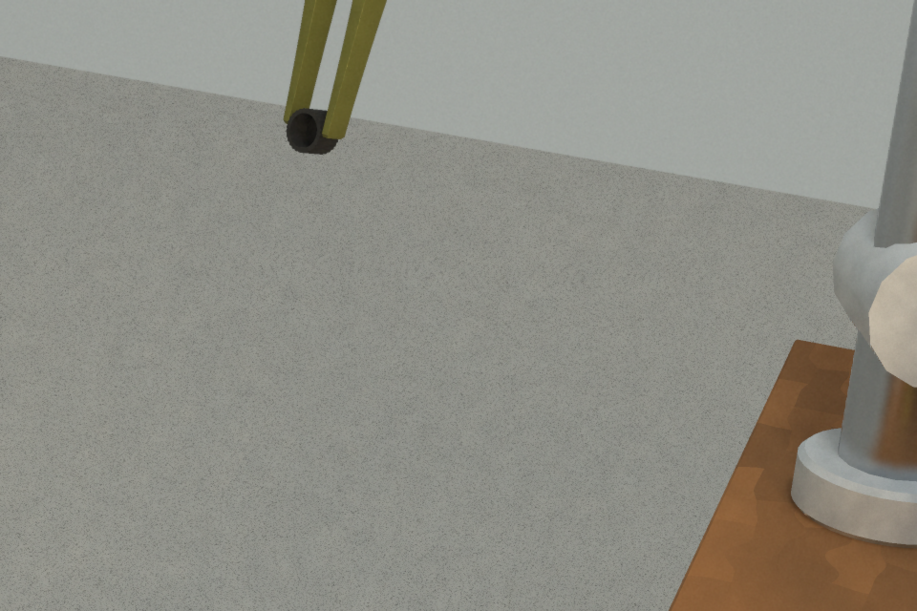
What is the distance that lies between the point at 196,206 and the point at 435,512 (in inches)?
59.46

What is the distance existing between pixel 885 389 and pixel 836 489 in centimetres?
6.6

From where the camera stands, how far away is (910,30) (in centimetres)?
146.6

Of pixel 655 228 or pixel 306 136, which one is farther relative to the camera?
pixel 655 228

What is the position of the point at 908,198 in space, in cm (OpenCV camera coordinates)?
(26.3, -6.3, 147.6)

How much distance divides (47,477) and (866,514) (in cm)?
228.7

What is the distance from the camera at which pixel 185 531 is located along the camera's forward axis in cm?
350.7

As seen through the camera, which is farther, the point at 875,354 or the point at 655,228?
the point at 655,228

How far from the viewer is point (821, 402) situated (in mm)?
1746

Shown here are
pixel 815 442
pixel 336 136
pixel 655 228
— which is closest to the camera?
pixel 336 136

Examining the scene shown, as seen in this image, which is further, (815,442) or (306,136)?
(815,442)

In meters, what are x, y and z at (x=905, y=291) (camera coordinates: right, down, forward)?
(0.259, -0.008, 1.467)

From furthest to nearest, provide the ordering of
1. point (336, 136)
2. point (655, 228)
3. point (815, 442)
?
point (655, 228), point (815, 442), point (336, 136)

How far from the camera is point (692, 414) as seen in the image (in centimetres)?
418.3

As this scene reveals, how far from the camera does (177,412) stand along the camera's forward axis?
3932 mm

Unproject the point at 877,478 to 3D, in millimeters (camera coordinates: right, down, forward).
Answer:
(252, 104, 1519)

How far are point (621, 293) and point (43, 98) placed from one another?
5.250 ft

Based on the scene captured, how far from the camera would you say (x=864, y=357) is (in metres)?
1.52

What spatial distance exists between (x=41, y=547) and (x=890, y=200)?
2.12 m

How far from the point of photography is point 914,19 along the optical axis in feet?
4.80

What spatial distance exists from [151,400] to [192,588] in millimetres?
688

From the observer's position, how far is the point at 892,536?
150.6cm

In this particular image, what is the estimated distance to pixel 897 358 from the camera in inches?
58.27
